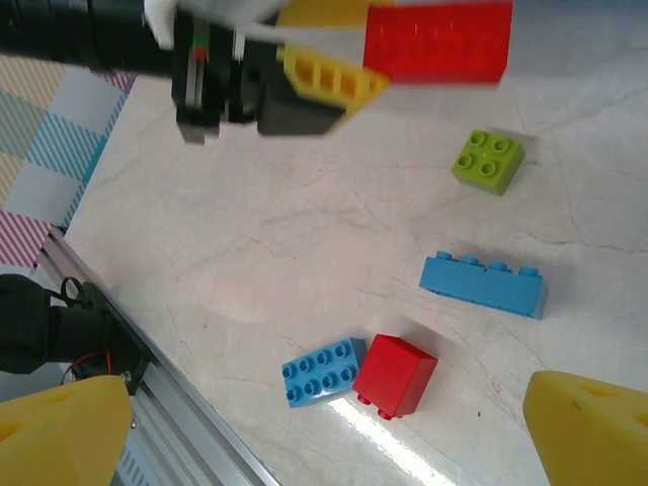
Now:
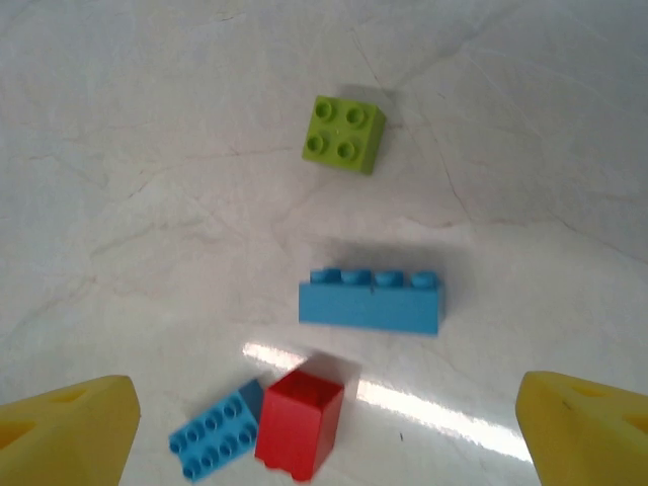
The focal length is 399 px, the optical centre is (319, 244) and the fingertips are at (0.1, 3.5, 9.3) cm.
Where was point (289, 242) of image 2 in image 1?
[421, 237]
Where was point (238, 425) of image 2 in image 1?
[343, 365]
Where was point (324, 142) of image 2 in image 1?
[472, 160]
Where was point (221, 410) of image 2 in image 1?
[332, 350]
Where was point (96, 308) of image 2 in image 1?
[253, 263]
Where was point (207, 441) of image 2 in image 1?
[313, 373]
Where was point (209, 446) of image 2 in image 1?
[313, 377]
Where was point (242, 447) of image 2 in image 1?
[342, 381]
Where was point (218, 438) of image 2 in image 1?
[323, 373]
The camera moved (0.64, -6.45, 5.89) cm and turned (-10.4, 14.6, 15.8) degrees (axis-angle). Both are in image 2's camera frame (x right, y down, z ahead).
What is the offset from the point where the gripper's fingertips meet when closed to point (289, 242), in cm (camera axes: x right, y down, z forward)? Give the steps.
In image 1: (421, 237)
Lens distortion: small
With the camera's turn undone = (421, 237) rotated by (10.4, -14.6, -15.8) degrees = (304, 152)
Disparity in y = 152 − 242 = -90 px
Pixels from centre = 152 − 244 = -92 px
Depth = (focal length × move down − pixels from centre × move ahead) / disparity = (399 × (-6.45) − (-92) × 5.89) / (-90) = (-2573.55 − (-541.88)) / (-90) = -2031.67 / (-90) = 22.6 cm
Right of the camera = (x − centre x) × depth / focal length = (289 − 319) × 22.6 / 399 = -1.7 cm
Down from the camera = (y − centre y) × depth / focal length = (242 − 244) × 22.6 / 399 = -0.1 cm
Offset = (right, down, depth) − fingertips = (-1.7, -0.1, 22.6) − (0.1, 3.5, 9.3) = (-1.8, -3.6, 13.3) cm
If I closed now, would that point be between the fingertips? no
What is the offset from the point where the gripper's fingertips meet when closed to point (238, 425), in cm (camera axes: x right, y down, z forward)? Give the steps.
In image 1: (343, 365)
Lens distortion: small
With the camera's turn undone = (343, 365) rotated by (10.4, -14.6, -15.8) degrees = (264, 294)
Disparity in y = 294 − 425 = -131 px
Pixels from centre = 294 − 244 = 50 px
Depth = (focal length × move down − pixels from centre × move ahead) / disparity = (399 × (-6.45) − 50 × 5.89) / (-131) = (-2573.55 − 294.5) / (-131) = -2868.05 / (-131) = 21.9 cm
Right of the camera = (x − centre x) × depth / focal length = (238 − 319) × 21.9 / 399 = -4.4 cm
Down from the camera = (y − centre y) × depth / focal length = (425 − 244) × 21.9 / 399 = 9.9 cm
Offset = (right, down, depth) − fingertips = (-4.4, 9.9, 21.9) − (0.1, 3.5, 9.3) = (-4.5, 6.4, 12.6) cm
If I closed now, would that point be between the fingertips? no
